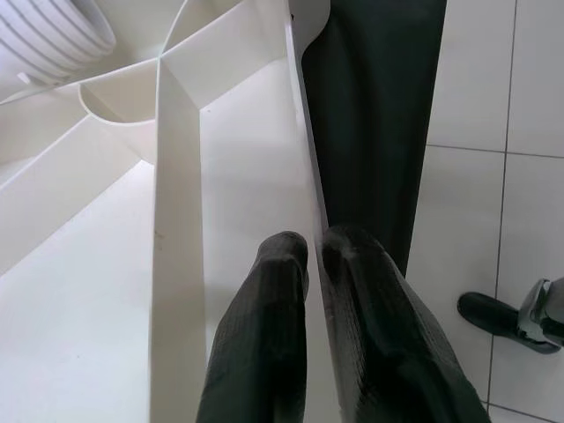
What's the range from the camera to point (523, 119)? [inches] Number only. 33.8
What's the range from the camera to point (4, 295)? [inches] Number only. 7.0
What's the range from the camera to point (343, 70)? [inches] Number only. 7.0
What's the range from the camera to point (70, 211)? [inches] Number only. 7.2
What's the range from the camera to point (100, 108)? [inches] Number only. 6.8
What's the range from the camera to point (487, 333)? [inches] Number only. 28.8
